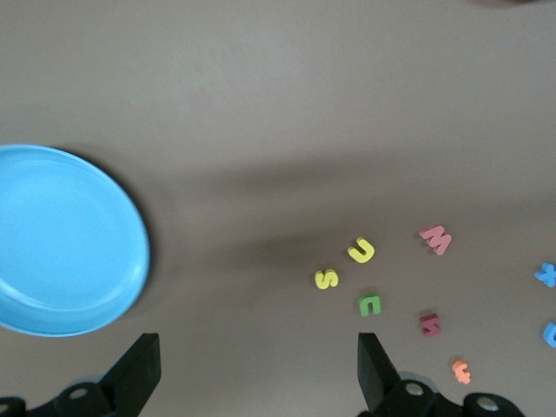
1. Determine the lateral and vertical displacement of the end effector required to align it with the blue plate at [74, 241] in the gripper's frame.
Adjust 20.2 cm left and 1.7 cm up.
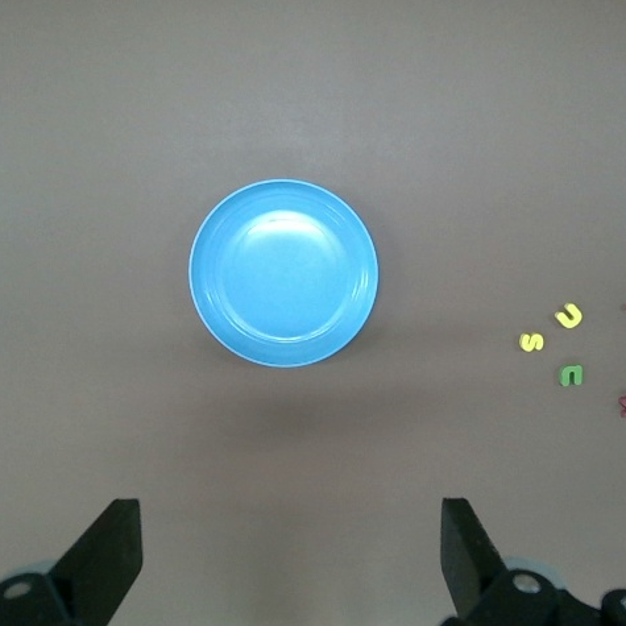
2. Determine the lateral and vertical displacement of the end effector required to align it with the blue plate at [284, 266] in the gripper's frame.
Adjust 3.4 cm left and 8.0 cm up.
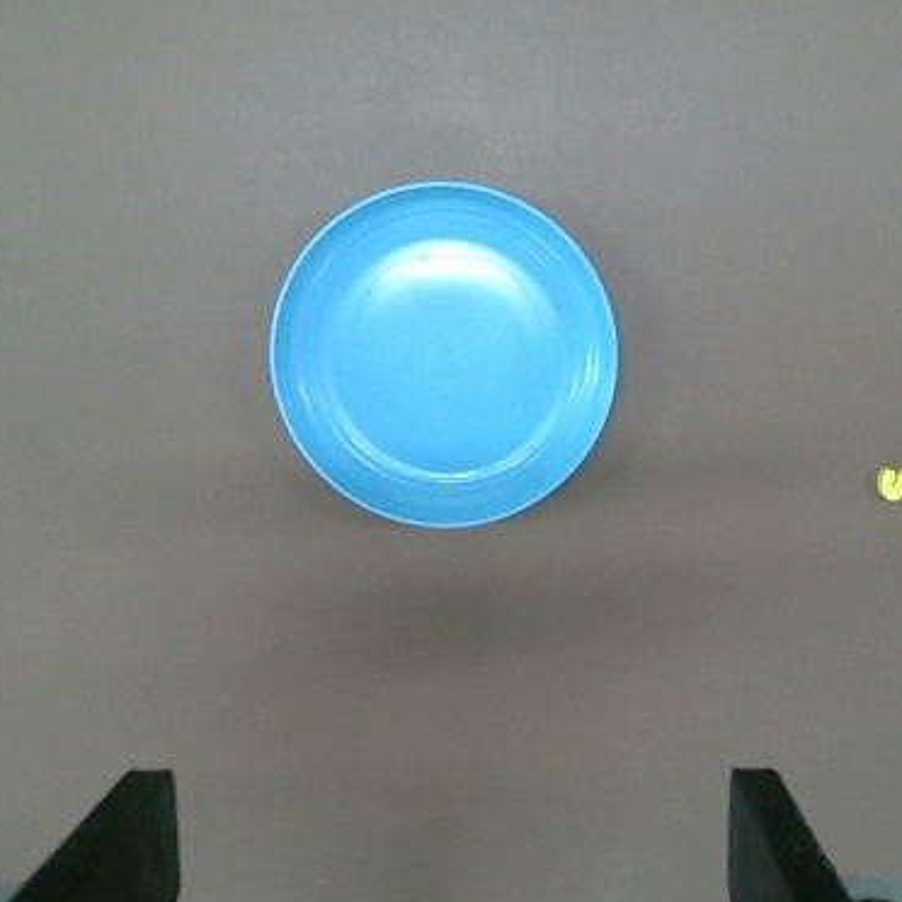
3. Determine the lateral and vertical displacement of the end effector required to align it with the blue plate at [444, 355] in the gripper's frame.
Adjust 3.1 cm left and 7.3 cm up.
